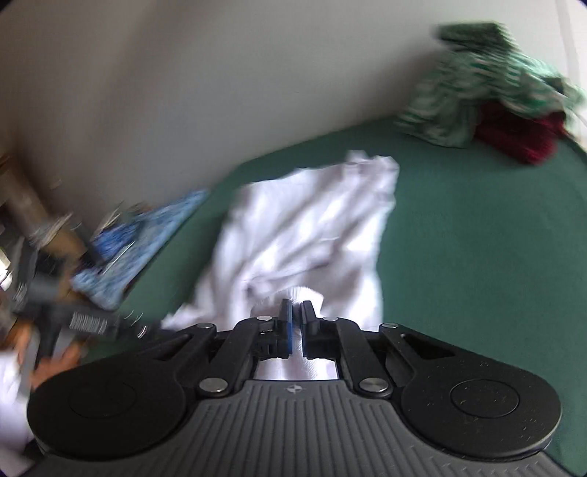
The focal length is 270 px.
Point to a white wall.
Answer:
(183,91)

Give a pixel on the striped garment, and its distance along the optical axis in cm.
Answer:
(488,84), 26.7 cm

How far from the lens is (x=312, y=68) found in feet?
1.746

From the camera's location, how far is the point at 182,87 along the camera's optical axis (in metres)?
0.647

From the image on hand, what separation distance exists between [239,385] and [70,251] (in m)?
1.495

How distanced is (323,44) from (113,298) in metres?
0.770

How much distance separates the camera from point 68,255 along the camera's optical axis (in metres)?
1.023

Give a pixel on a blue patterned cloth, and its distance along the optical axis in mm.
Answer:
[146,235], 728 mm

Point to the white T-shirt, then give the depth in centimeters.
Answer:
(308, 228), 32.0 centimeters

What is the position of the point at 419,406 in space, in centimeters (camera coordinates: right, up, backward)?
(2.7, -3.7, -4.8)

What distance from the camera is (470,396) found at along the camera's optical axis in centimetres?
4.8

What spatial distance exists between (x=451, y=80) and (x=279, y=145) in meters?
0.480

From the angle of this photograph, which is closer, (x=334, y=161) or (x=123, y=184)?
(x=334, y=161)

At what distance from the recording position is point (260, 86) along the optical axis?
0.598 meters

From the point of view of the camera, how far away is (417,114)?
0.378m

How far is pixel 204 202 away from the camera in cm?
64.5

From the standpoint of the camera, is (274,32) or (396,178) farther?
(274,32)

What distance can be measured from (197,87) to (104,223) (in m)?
0.749

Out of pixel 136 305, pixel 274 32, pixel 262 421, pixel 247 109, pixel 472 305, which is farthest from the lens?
pixel 247 109

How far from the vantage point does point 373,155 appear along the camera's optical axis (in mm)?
434

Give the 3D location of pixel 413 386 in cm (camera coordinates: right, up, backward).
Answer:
(2.8, -3.5, -5.5)
